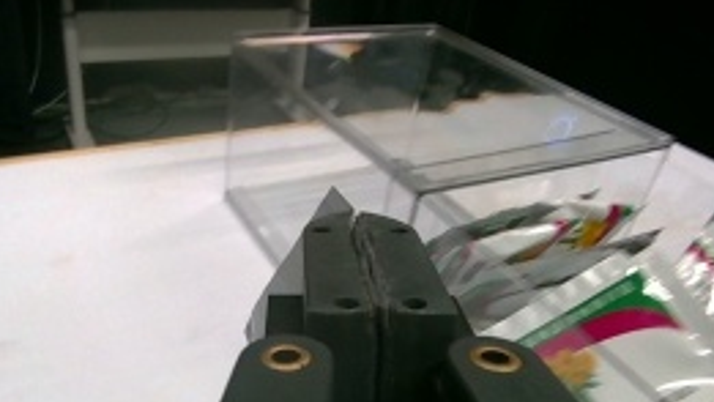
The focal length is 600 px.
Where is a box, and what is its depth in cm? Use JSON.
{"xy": [389, 113], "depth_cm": 43.3}
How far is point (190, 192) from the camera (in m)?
0.410
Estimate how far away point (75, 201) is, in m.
0.386
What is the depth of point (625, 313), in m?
0.195
